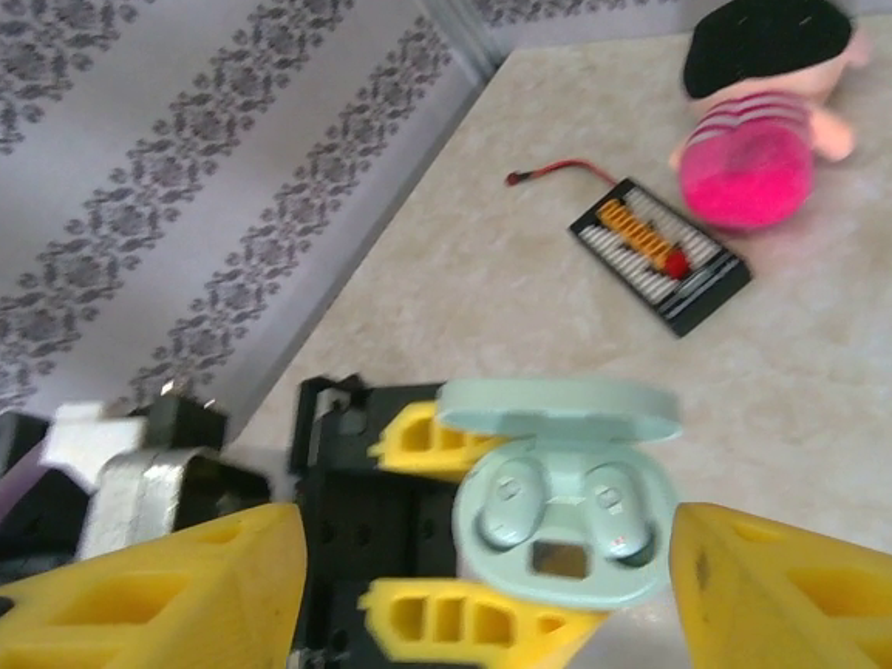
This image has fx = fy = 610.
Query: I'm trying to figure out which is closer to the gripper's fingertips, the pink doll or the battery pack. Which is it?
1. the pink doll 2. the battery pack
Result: 2
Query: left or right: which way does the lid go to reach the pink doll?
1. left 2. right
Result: 2
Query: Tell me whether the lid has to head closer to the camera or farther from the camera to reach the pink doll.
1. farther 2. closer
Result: 1
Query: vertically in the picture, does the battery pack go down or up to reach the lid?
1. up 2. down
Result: 2
